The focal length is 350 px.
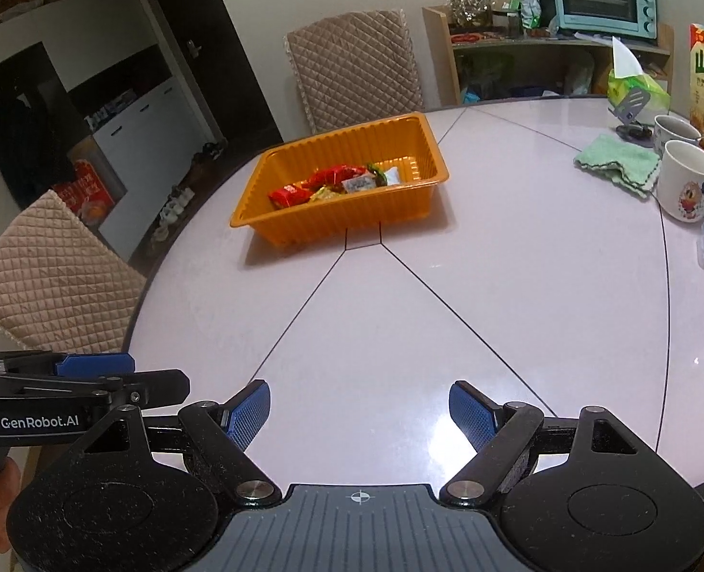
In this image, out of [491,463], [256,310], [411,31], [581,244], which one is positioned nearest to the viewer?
[491,463]

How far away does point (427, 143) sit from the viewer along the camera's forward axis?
44.8 centimetres

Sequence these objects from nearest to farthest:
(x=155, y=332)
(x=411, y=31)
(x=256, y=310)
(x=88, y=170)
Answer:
(x=256, y=310) → (x=155, y=332) → (x=411, y=31) → (x=88, y=170)

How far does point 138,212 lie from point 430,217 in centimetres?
237.5

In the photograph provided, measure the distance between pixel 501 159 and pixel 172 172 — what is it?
8.914ft

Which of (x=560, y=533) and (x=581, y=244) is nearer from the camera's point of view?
(x=560, y=533)

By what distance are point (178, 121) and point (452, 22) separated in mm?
2471

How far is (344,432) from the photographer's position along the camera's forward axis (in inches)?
11.52

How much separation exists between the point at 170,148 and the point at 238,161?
1.947 ft

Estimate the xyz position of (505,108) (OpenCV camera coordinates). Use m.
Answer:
(0.309, -0.364, 0.617)

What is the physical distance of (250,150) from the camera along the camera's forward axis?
2.769 meters

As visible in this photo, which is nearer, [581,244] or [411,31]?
[581,244]

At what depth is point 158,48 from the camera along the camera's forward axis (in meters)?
2.281

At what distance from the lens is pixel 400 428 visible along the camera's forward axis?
28.2 centimetres

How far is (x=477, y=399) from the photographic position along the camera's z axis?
4.29 inches

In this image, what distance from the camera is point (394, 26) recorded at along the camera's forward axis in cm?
98.6

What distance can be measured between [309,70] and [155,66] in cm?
222.4

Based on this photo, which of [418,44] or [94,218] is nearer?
[418,44]

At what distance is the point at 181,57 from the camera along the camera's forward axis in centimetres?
247.2

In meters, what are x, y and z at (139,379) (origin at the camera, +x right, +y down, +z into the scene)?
(-0.108, 0.046, 0.155)

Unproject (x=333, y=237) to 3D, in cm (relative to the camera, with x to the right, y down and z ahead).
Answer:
(-2.5, -6.4, 47.2)

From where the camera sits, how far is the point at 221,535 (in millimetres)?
43

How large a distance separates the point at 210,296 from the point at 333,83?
101.9 centimetres
